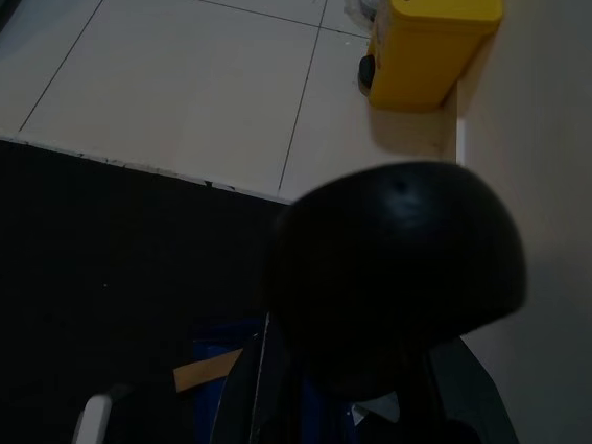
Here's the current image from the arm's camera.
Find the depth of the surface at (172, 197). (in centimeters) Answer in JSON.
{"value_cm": 81.7}
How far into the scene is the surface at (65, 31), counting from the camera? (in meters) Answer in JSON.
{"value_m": 0.966}
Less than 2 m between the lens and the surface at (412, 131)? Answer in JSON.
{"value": true}
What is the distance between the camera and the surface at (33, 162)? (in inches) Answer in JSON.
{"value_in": 32.6}
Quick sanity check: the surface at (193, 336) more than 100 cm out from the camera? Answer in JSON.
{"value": false}
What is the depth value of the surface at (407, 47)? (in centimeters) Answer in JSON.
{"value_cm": 79.5}
